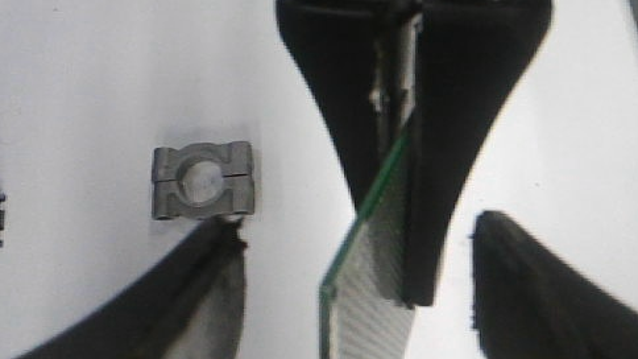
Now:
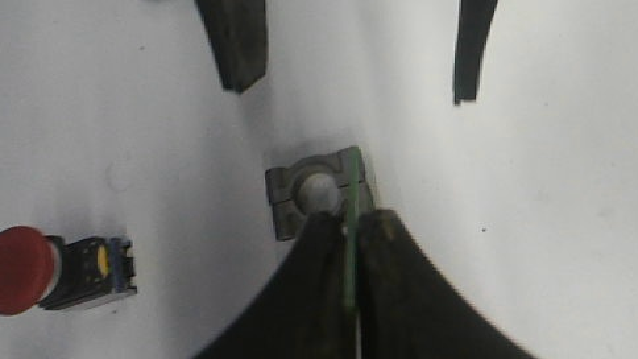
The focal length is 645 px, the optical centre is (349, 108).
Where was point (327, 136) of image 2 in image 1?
[221, 128]
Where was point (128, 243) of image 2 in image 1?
[3, 196]
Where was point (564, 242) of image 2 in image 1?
hidden
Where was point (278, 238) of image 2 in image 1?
[154, 216]
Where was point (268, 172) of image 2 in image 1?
[156, 150]
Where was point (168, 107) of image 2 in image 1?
[70, 71]
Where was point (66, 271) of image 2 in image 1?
out of view
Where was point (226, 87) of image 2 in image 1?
moved
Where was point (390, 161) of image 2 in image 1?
[276, 160]
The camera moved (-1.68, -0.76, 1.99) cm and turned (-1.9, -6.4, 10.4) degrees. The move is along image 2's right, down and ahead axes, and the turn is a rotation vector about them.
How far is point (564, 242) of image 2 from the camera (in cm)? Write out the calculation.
Match in image 1: hidden, so can't triangulate
Estimated depth: about 30.6 cm
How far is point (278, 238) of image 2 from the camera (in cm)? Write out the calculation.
Match in image 1: (154, 216)
Lens distortion: small
With the camera's turn undone = (154, 216) rotated by (1.9, 6.4, -10.4) degrees = (251, 218)
Disparity in x = 251 - 278 = -27 px
Pixels from centre = 251 - 349 = -98 px
Depth = (focal length * move right - pixels from centre * move ahead) / disparity = (645 * (-1.68) - (-98) * 1.99) / (-27) = (-1083.6 - (-195.02)) / (-27) = -888.58 / (-27) = 32.9 cm
